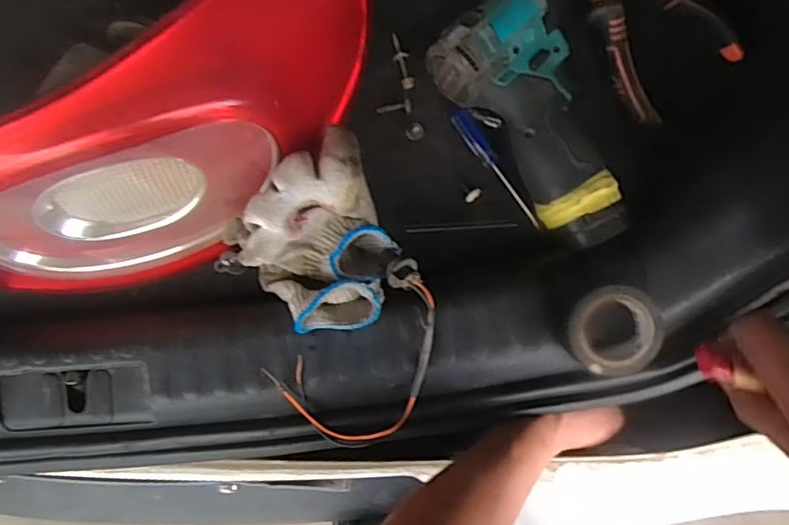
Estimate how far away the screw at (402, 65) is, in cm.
46.3
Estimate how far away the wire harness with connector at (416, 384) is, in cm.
41.5
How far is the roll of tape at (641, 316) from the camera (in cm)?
39.6
